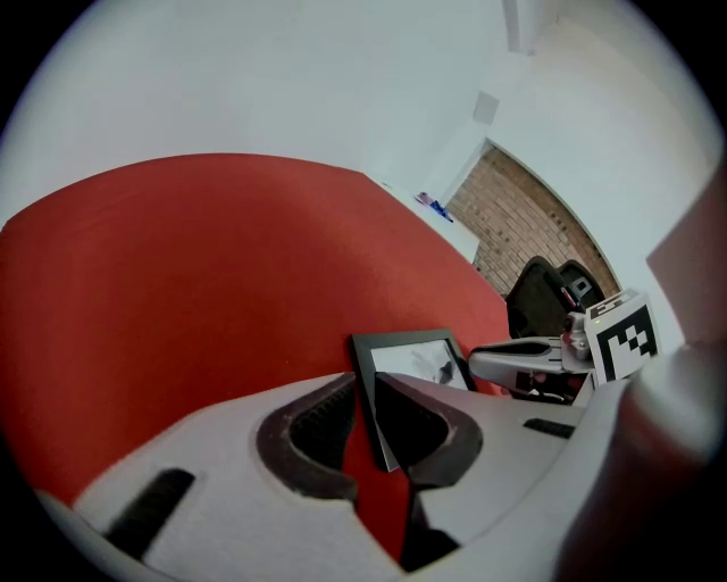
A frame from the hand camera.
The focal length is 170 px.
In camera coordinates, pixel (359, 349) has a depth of 15.5 cm.
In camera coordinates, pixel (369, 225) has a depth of 34.5 cm.
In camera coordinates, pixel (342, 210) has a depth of 33.4 cm.
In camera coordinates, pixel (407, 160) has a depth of 80.2 cm.
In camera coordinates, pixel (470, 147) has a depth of 92.6 cm.
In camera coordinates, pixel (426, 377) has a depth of 16.4 cm.
